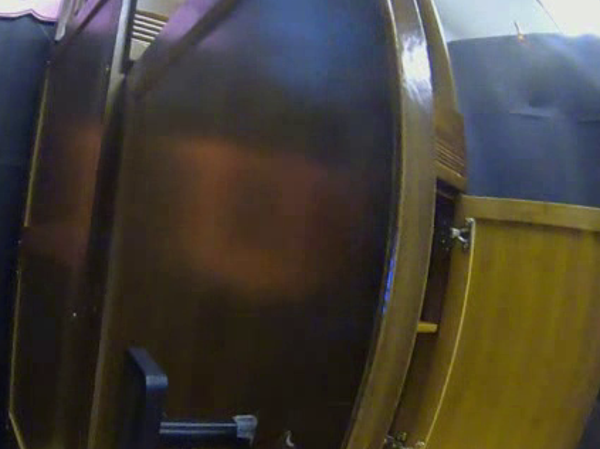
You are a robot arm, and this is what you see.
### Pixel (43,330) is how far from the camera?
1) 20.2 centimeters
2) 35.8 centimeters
2

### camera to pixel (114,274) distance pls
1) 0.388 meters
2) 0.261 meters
2

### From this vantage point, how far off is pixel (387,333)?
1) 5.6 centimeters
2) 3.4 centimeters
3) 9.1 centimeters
3

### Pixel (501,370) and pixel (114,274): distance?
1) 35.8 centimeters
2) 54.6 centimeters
2

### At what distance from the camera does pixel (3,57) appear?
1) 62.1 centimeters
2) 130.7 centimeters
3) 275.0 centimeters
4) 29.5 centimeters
1

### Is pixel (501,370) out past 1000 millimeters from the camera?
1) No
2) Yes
1

